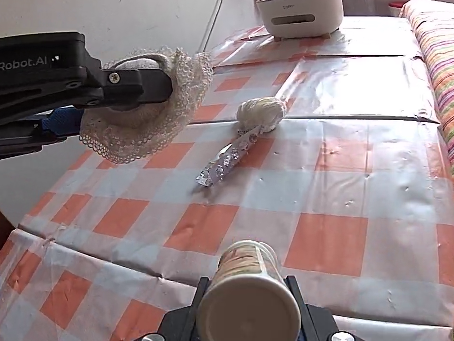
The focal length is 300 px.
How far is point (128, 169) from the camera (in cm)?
38.6
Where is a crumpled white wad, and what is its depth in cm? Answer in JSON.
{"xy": [261, 112], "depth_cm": 32.5}
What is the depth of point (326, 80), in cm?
42.4
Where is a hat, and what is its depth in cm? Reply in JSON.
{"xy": [150, 128], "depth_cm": 15.1}
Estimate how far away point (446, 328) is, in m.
0.14
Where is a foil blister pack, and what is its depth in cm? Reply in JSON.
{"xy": [230, 162], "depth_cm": 31.3}
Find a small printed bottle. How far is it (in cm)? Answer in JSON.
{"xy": [250, 317], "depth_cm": 7.8}
